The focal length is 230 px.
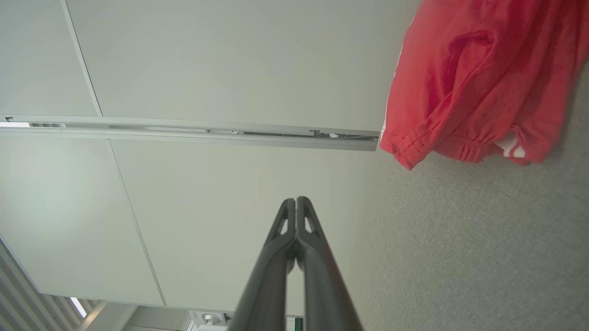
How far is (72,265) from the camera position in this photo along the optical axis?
39.92 inches

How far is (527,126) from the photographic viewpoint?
0.142 m

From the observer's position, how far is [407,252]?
30.3cm

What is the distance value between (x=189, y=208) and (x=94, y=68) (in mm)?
512

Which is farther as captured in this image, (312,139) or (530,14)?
(312,139)

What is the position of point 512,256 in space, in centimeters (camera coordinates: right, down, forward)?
(16.4, 5.5, 16.1)

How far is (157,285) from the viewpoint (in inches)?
41.14

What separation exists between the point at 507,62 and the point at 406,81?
3.54 inches

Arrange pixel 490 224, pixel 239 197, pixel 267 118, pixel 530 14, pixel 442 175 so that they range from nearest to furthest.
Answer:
pixel 530 14 < pixel 490 224 < pixel 442 175 < pixel 267 118 < pixel 239 197

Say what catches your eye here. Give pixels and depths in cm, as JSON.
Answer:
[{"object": "garment", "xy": [479, 82], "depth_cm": 14.4}]

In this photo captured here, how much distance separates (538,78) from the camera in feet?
0.451

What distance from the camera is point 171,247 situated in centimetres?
93.2

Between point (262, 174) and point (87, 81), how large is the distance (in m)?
0.589

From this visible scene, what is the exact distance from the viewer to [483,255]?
18.6 centimetres

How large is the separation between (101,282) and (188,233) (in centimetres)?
59.3

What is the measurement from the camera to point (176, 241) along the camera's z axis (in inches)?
35.97

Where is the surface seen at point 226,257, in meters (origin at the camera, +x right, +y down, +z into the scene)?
(-0.272, 0.306, 0.939)
